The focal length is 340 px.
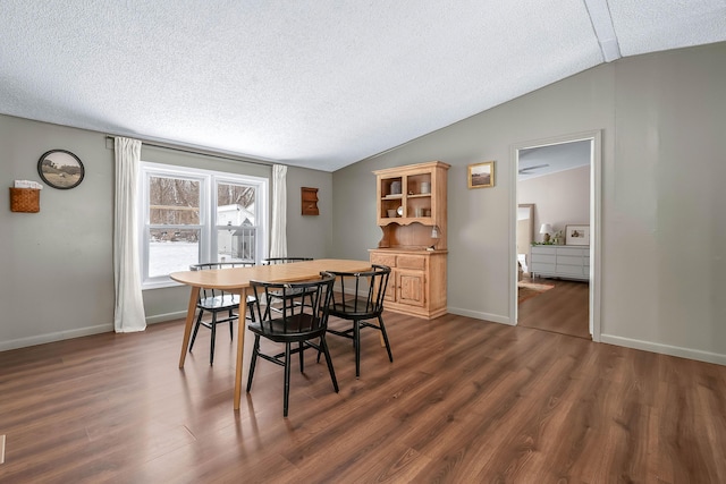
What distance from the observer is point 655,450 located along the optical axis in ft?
5.63

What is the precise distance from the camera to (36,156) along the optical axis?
10.5ft

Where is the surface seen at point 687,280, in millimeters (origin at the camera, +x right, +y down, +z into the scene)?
(2898, 344, 2990)

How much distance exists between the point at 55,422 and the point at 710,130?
529 cm

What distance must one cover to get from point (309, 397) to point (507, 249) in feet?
9.35

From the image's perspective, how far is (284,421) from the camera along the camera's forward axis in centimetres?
198

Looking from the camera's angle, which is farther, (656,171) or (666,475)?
(656,171)

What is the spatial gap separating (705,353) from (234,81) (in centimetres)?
468

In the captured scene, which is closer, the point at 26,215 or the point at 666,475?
the point at 666,475

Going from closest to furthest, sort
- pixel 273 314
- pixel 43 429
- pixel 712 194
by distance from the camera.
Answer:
1. pixel 43 429
2. pixel 712 194
3. pixel 273 314

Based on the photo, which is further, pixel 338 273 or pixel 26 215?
pixel 26 215

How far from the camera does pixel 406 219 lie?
180 inches

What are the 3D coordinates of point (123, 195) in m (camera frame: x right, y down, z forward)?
(-2.60, -0.50, 3.63)

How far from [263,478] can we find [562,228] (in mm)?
7969

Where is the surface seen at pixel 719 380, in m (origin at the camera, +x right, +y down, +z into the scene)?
(2.68, 1.04, 2.52)

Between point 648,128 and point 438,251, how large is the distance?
2.38m

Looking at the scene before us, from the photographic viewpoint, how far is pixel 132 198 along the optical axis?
367 centimetres

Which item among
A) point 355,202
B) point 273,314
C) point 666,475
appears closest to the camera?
point 666,475

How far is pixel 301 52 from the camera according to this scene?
103 inches

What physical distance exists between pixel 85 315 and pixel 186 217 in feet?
4.93

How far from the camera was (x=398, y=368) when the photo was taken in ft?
8.88

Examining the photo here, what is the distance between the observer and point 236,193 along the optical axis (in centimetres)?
480

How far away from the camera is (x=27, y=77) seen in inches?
99.7
